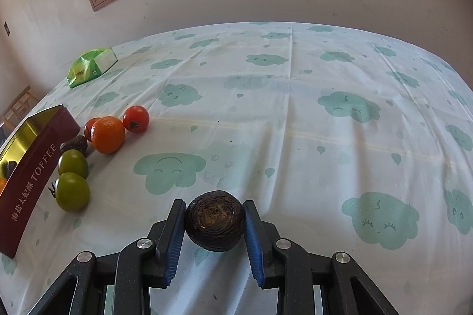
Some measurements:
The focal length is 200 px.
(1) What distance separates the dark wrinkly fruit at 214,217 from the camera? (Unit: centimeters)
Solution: About 10.6 centimeters.
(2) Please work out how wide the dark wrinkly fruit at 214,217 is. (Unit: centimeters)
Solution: Probably around 3.4 centimeters.
